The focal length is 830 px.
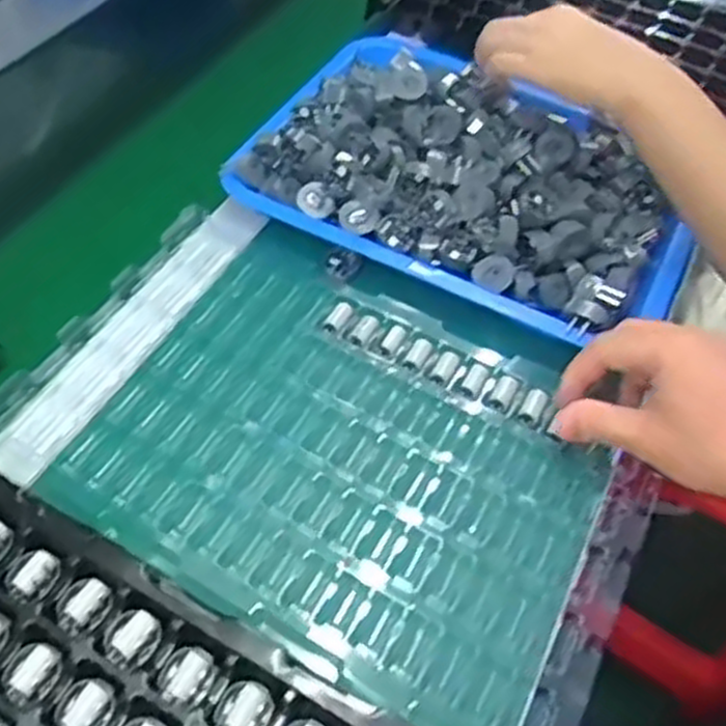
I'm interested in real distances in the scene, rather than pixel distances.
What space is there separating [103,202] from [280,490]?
1.07 m

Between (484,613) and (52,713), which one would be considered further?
(484,613)

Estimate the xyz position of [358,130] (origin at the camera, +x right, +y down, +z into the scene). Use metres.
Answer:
(-0.004, -0.170, 0.589)

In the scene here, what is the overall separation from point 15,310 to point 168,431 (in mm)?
998

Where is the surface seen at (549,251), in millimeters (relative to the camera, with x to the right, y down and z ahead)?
(128, -79, 585)

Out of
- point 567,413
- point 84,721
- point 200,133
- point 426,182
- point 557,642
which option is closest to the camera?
point 84,721

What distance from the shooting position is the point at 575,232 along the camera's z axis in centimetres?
58.8

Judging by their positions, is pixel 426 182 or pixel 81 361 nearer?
pixel 81 361

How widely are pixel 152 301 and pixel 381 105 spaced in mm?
227

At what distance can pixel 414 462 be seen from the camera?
501 mm

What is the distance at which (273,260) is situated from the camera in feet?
1.96

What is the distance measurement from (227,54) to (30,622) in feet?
3.80

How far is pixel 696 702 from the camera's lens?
1102 millimetres

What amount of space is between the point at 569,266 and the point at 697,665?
0.70 m

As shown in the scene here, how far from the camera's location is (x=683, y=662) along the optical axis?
3.565 feet

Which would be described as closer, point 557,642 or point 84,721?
point 84,721

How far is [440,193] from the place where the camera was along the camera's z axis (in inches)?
22.73

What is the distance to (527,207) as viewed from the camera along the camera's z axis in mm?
586

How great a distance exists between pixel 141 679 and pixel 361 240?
322 mm

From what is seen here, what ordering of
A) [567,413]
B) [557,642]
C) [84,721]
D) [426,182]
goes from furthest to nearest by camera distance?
[426,182]
[567,413]
[557,642]
[84,721]

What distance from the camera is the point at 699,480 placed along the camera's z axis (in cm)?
47.3

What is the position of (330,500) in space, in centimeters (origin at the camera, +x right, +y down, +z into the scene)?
(-2.0, 7.8, 48.2)

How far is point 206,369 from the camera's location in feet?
1.75
